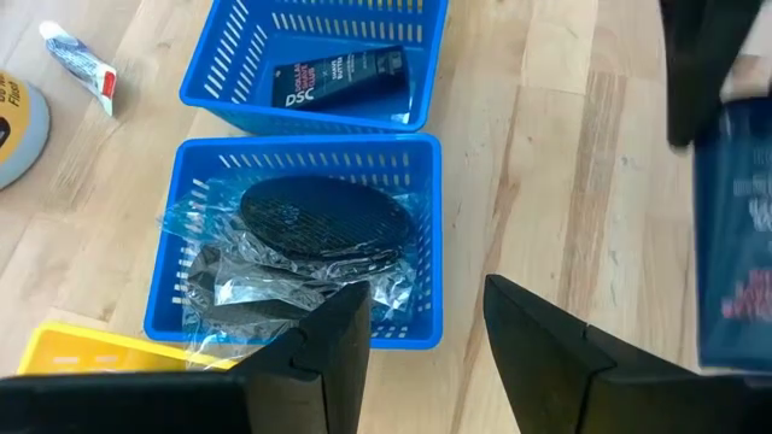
Of the blue tray at (415, 261) and the matching dark tube at (338, 78), the fingers are closer to the blue tray.
